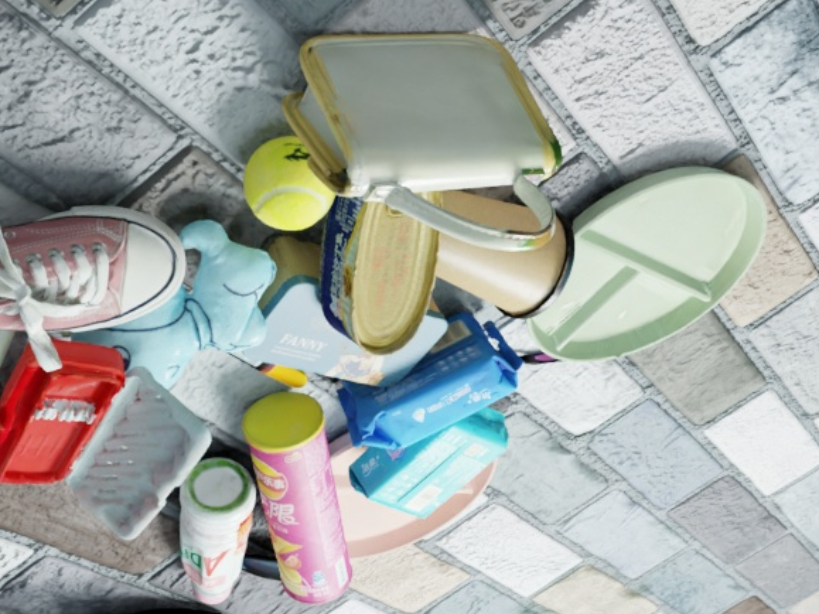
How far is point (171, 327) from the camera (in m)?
0.935
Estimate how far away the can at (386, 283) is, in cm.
93.7
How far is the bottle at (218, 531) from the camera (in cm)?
122.5
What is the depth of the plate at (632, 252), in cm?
114.7
